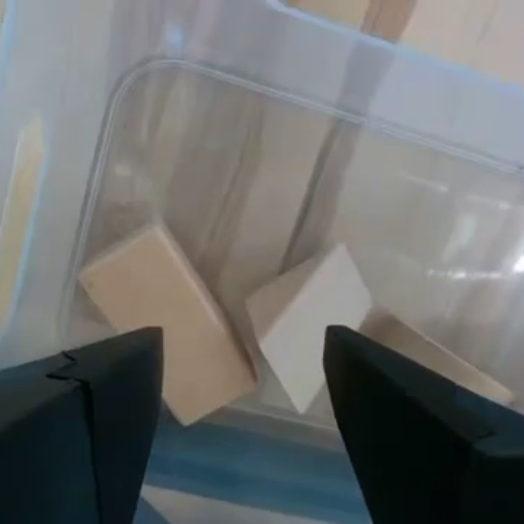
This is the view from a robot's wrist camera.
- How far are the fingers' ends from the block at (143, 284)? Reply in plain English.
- The separation between the fingertips and the block at (143, 284) measures 54 mm.
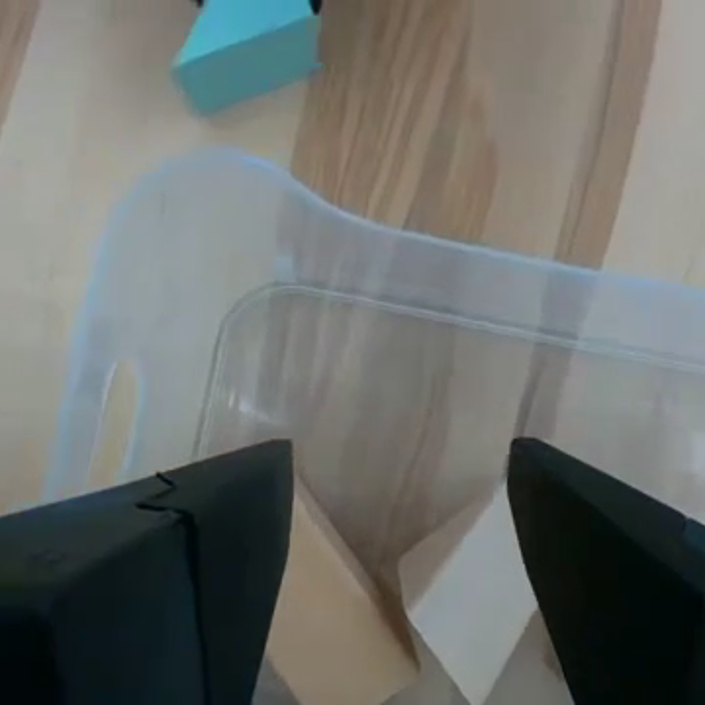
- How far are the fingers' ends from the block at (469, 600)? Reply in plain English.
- The separation between the fingertips and the block at (469, 600) measures 69 mm.
